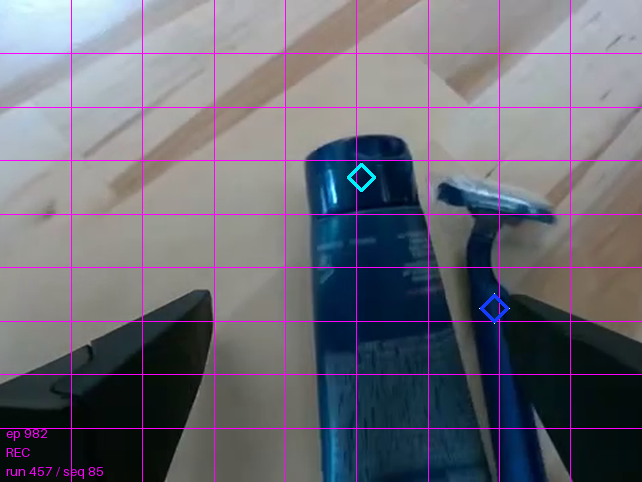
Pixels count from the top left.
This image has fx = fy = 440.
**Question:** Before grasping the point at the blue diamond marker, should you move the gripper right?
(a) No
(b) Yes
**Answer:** b

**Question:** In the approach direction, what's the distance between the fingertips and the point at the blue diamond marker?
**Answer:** 0.9 cm

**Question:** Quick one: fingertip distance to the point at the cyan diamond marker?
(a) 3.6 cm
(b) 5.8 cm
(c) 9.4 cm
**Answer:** a

